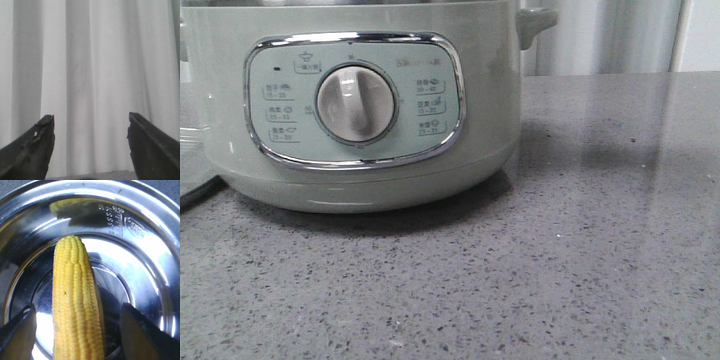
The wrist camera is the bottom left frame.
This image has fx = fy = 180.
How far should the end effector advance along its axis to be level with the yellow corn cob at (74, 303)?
4.3 centimetres
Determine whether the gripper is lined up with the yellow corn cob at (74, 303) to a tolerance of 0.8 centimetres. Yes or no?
no
